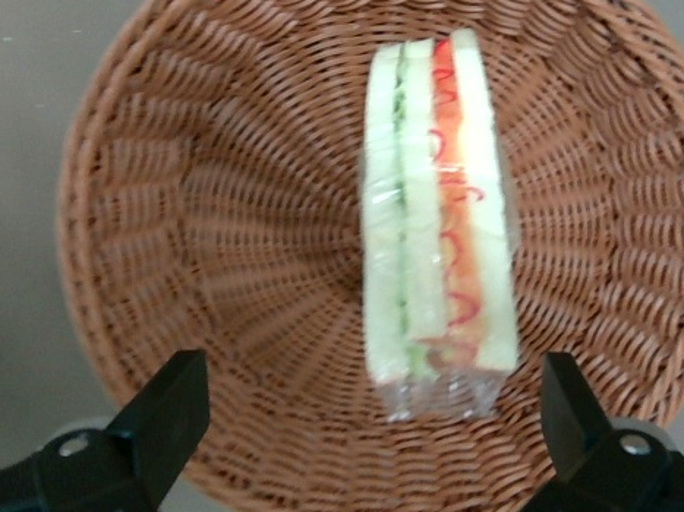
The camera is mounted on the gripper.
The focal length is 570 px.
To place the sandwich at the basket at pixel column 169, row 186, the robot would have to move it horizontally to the left in the image.
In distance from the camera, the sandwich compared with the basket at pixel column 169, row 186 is closer.
